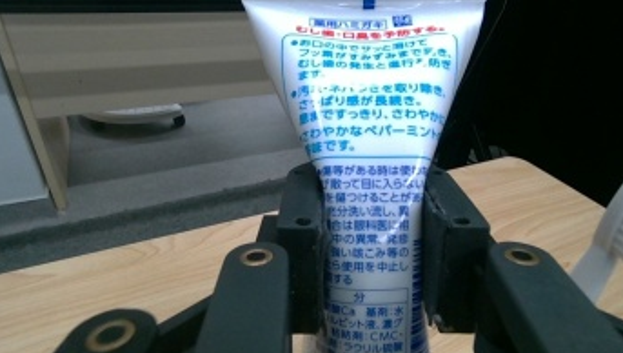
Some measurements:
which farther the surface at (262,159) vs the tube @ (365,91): surface at (262,159)
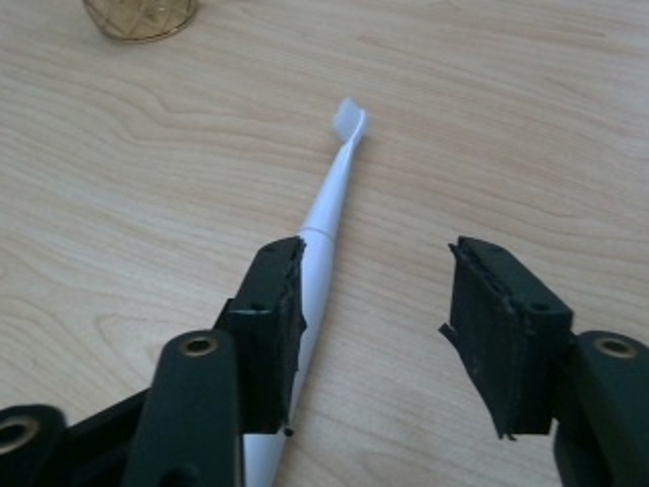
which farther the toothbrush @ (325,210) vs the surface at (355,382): toothbrush @ (325,210)
